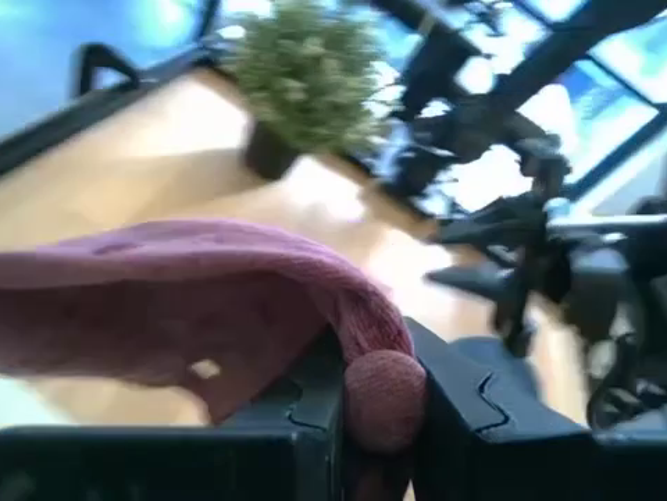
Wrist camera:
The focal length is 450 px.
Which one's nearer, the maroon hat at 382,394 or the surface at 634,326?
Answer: maroon hat at 382,394
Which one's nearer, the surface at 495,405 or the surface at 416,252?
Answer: surface at 495,405
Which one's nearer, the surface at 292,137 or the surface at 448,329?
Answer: surface at 292,137
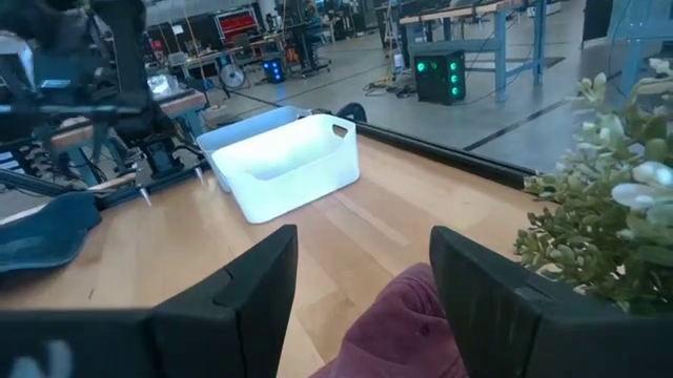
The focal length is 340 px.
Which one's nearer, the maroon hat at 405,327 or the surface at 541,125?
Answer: maroon hat at 405,327
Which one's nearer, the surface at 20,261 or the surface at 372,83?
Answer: surface at 20,261
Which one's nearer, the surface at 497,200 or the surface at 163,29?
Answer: surface at 497,200
